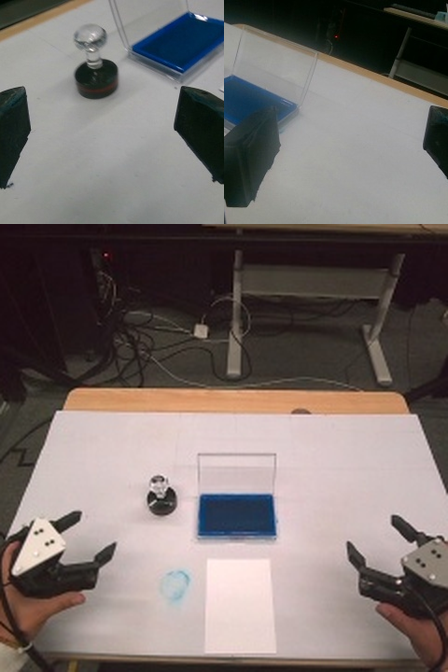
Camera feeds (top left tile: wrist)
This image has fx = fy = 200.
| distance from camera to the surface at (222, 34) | 27 cm. |
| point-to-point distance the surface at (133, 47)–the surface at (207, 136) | 20 cm. |
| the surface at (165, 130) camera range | 20 cm. |
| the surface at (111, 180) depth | 17 cm. |
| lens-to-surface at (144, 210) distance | 15 cm. |
